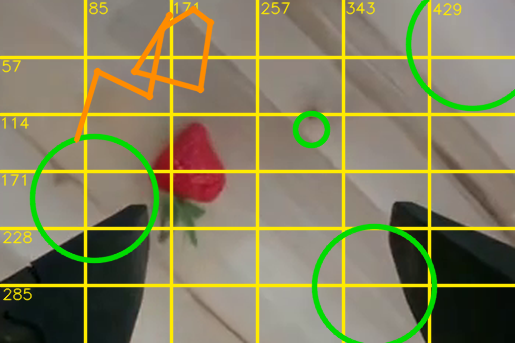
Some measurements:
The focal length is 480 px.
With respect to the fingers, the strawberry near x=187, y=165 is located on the left.
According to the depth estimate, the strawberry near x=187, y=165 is 200mm from the camera.
